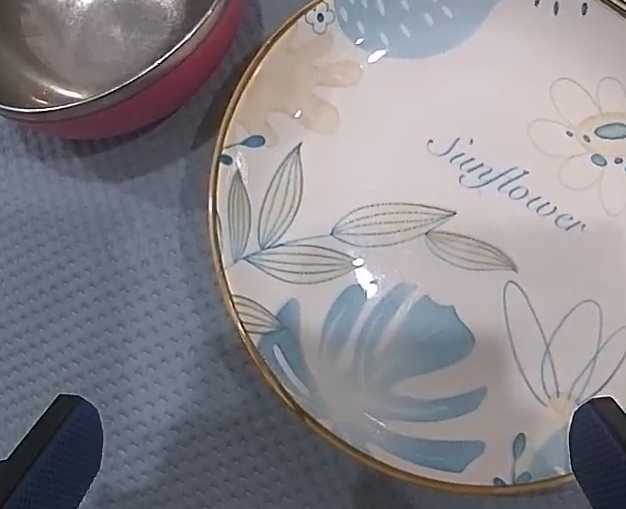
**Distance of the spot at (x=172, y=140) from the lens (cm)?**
approximately 23.9 centimeters

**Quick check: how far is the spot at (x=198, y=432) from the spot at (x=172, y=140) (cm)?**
approximately 12.1 centimeters

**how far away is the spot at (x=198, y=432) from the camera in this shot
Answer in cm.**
approximately 21.9 centimeters

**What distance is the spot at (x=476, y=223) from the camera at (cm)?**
approximately 22.5 centimeters

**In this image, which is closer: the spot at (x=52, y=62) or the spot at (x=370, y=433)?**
the spot at (x=370, y=433)

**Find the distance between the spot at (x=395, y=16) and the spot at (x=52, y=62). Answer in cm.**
approximately 15.1 centimeters

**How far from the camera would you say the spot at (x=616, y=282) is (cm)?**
approximately 21.7 centimeters

